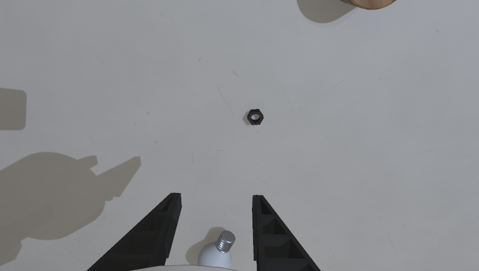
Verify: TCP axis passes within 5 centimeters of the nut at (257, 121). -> yes
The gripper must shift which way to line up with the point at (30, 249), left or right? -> left
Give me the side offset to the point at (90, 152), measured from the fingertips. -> 13 centimeters to the left
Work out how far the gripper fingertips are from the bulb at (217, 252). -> 20 centimeters
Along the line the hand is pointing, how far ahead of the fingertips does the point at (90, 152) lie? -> 14 centimeters
